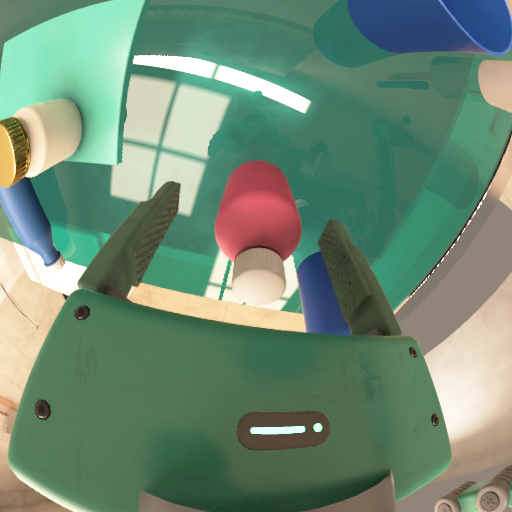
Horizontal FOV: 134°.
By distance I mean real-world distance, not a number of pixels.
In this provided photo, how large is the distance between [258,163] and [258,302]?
12.2 centimetres

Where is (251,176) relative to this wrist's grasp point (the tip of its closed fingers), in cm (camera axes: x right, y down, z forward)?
(-0.2, -2.9, 0.9)

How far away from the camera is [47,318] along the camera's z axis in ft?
4.667

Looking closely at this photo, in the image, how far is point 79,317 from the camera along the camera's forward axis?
0.120 ft

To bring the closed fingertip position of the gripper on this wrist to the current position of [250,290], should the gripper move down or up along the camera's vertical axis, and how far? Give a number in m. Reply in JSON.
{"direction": "down", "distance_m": 0.046}

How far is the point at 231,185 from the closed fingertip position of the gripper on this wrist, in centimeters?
3.3

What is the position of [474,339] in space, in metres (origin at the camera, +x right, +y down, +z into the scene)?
(3.527, 1.348, 2.084)

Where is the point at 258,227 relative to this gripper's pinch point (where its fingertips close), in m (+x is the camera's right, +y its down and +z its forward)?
(0.002, 0.013, -0.022)

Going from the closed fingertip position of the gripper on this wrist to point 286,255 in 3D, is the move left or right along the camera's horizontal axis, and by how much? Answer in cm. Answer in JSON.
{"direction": "right", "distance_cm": 2.0}

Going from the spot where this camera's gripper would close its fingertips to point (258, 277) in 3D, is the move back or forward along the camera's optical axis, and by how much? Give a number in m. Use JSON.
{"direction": "back", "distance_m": 0.040}

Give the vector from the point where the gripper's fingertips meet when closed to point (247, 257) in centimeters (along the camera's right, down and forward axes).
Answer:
(-0.3, 2.9, -3.5)

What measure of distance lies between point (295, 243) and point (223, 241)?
0.151ft

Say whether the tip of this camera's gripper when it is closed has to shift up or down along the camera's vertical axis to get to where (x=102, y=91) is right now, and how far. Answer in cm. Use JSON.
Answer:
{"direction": "up", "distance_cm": 12.6}

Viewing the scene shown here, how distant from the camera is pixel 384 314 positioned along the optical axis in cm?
8.2

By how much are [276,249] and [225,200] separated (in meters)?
0.051

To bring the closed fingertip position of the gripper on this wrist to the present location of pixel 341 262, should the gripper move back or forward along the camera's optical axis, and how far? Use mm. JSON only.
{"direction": "back", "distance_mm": 23}

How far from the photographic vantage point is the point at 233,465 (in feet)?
0.083

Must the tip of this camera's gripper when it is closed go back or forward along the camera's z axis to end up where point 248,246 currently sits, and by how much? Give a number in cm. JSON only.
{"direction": "back", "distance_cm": 2.9}

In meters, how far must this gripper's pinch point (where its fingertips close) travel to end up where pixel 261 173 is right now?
0.036

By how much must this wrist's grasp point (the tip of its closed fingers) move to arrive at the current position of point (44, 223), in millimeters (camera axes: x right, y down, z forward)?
(-299, -18, 62)
